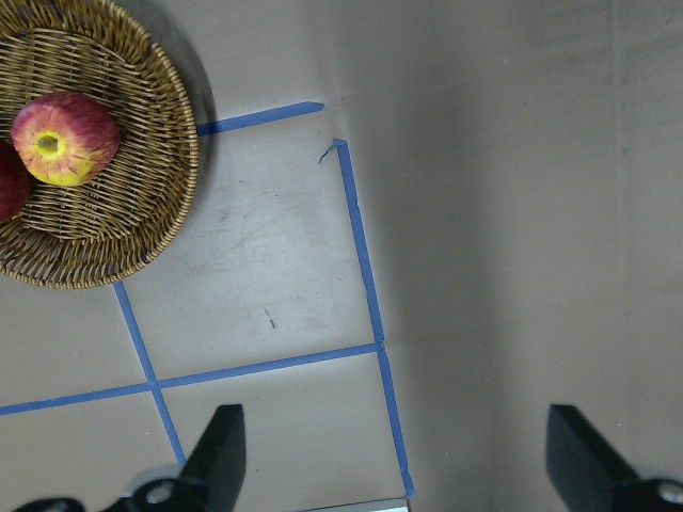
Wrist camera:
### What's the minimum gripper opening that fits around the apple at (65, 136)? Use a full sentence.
In reality, the apple at (65, 136) is 7.1 cm wide.

